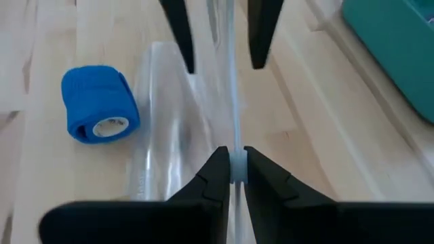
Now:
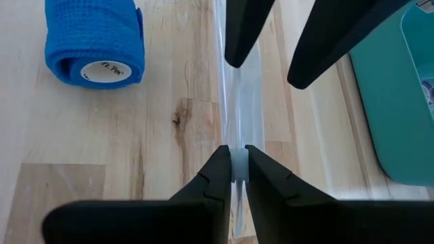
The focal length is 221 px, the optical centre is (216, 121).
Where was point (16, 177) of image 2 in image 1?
hidden
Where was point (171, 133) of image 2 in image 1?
[178, 155]
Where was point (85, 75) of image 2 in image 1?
[98, 133]
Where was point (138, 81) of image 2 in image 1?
[138, 126]
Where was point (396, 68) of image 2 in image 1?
[393, 17]
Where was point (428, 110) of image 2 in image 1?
out of view
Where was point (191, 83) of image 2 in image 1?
[186, 110]
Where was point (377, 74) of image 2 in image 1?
[378, 30]
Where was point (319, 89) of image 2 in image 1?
[318, 69]
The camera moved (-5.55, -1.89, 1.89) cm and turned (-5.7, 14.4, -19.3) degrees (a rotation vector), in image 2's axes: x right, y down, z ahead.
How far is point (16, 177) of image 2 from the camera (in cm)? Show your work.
Match in image 1: hidden, so can't triangulate
Depth by eye ≈ 12.3 cm
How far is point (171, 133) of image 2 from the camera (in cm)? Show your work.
Match in image 1: (178, 155)
Lens distortion: small
With the camera's turn undone = (178, 155) rotated by (5.7, -14.4, 19.3) degrees = (112, 110)
Shift in x = 112 − 171 = -59 px
Pixels from centre = 112 − 216 = -104 px
Depth = (focal length × move right − pixels from centre × move ahead) / shift = (221 × (-5.55) − (-104) × 1.89) / (-59) = (-1226.55 − (-196.56)) / (-59) = -1029.99 / (-59) = 17.5 cm
